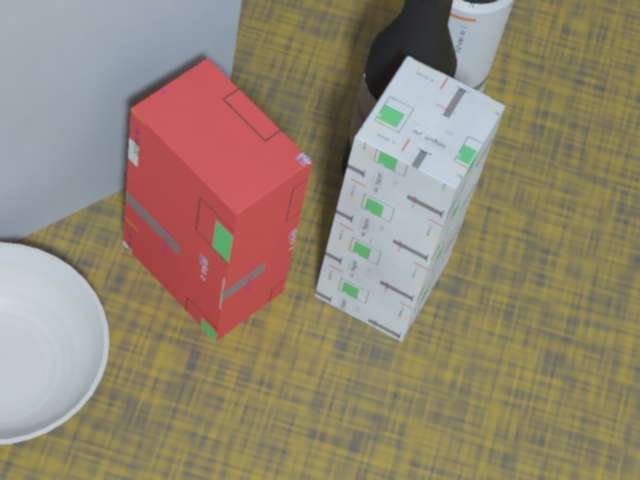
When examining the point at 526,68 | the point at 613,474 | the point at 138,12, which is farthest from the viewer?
the point at 526,68

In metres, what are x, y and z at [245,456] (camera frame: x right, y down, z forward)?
(-0.049, 0.144, 1.208)

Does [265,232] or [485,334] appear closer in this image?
[265,232]

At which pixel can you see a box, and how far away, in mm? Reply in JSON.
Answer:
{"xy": [406, 196], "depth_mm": 1125}

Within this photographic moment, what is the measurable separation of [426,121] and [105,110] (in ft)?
0.733

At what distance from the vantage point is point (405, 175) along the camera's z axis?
1.108 m

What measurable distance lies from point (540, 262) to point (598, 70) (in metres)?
0.184

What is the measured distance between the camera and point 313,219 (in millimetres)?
1308

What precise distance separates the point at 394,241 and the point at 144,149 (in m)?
0.171

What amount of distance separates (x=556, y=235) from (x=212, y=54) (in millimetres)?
292

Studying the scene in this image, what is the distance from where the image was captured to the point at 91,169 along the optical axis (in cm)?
125.1

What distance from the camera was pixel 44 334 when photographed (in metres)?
1.230

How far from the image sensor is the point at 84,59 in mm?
1134

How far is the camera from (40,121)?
3.811 feet

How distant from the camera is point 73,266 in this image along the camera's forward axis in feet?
4.147

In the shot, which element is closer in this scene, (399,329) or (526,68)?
(399,329)

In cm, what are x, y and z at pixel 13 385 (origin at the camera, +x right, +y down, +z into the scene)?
(-20.4, 9.7, 120.8)

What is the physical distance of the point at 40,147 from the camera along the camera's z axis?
1187mm
